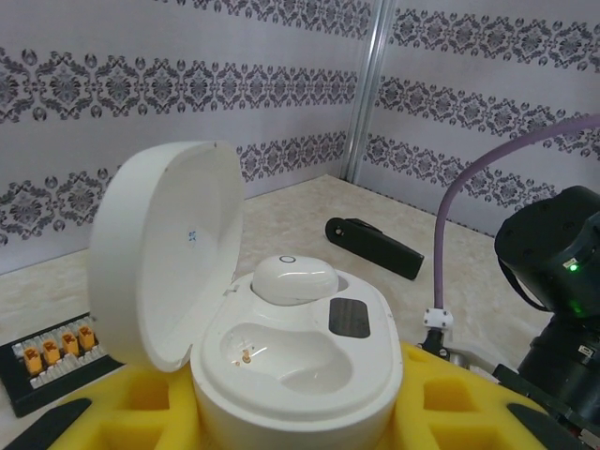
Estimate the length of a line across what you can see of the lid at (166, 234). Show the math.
Physical size: about 3.8 cm
Endpoints: (145, 364), (182, 142)
Size in the image = sqrt((182 - 145)^2 + (364 - 142)^2) = 225 px
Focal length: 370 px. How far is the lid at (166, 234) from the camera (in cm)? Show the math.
Depth = focal length * physical size / size in the image = 370 * 3.8 / 225 = 6.2 cm
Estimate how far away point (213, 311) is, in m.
0.080
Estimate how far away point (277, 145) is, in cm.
71.6
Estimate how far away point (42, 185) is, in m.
0.418
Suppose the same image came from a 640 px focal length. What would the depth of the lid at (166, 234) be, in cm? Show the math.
Depth = focal length * physical size / size in the image = 640 * 3.8 / 225 = 10.8 cm
